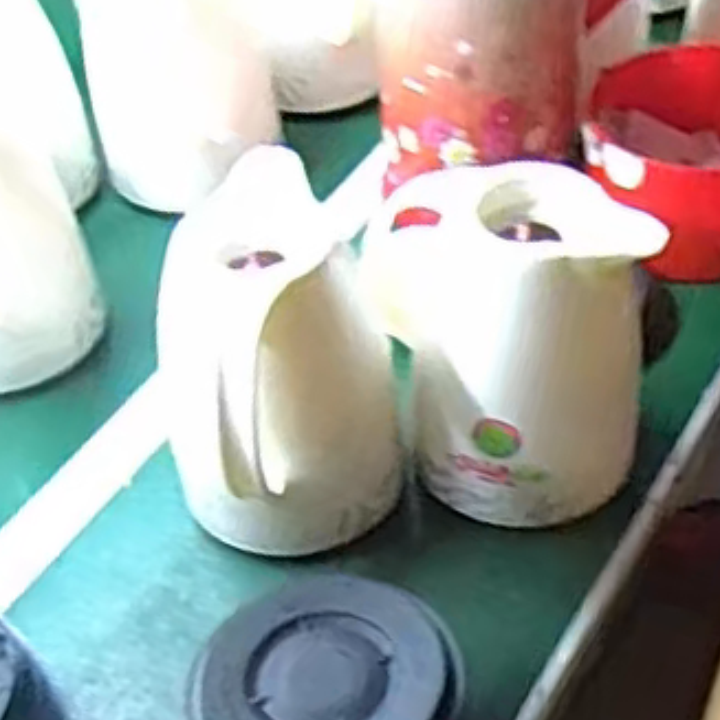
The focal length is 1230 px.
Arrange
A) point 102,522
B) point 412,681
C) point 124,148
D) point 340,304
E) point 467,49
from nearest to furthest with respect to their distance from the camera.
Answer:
point 412,681 < point 340,304 < point 102,522 < point 467,49 < point 124,148

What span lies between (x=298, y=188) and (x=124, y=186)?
0.309 meters

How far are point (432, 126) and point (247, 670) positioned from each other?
18.50 inches

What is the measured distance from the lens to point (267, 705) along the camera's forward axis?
1.927 feet

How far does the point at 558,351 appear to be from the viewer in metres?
0.696

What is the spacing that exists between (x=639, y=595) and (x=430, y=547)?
1.300 feet

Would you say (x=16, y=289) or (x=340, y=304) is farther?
(x=16, y=289)

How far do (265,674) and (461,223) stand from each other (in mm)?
275

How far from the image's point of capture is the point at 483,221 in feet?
2.337

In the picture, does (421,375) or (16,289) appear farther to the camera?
(16,289)

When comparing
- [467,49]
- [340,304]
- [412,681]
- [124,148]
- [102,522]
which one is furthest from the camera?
[124,148]

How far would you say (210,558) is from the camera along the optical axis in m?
0.750

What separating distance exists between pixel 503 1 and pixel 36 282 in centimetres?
36.0

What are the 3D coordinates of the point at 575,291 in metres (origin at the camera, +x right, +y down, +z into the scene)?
(0.118, -0.036, 0.681)

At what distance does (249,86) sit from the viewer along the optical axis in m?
1.011

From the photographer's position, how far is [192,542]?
0.759 m

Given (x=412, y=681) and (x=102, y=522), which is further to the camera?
(x=102, y=522)

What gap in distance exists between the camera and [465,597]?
72.9 cm

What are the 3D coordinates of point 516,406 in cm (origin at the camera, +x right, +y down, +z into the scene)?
(8.9, 2.7, 70.4)

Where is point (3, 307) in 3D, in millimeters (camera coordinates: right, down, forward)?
(-226, -30, 814)

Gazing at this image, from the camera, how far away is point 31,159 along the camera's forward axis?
2.687 feet

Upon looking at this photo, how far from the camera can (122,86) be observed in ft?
3.251

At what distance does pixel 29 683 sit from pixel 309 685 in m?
0.147
